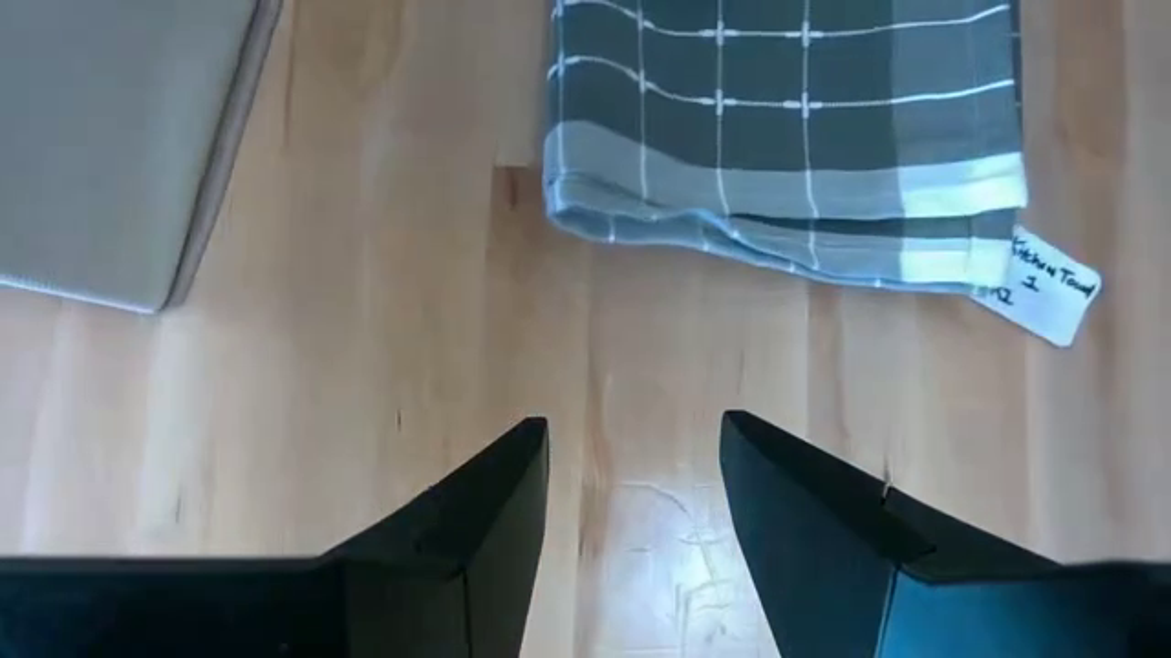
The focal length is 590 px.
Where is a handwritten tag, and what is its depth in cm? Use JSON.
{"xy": [1049, 287], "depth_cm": 23.8}
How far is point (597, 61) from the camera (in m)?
0.23
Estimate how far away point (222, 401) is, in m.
0.23
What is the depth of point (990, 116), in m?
0.23
